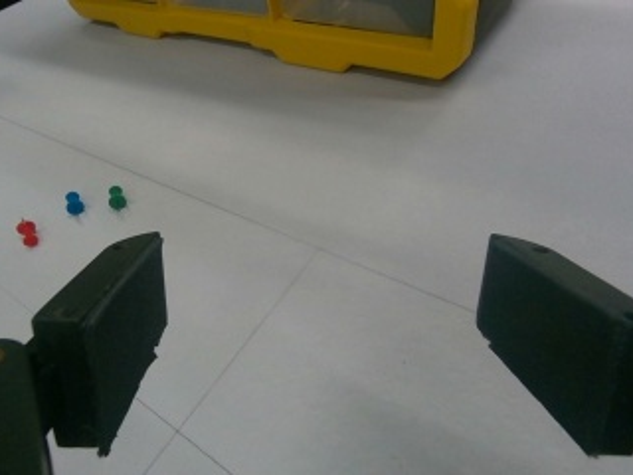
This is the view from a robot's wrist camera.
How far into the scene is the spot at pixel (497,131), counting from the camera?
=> 239 mm, roughly.
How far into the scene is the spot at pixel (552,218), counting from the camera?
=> 196 mm, roughly.
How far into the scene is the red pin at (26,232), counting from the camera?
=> 214 mm, roughly.
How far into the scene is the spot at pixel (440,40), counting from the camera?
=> 246 mm, roughly.
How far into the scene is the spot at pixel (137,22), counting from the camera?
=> 374 mm, roughly.
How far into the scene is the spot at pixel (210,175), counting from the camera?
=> 239 mm, roughly.
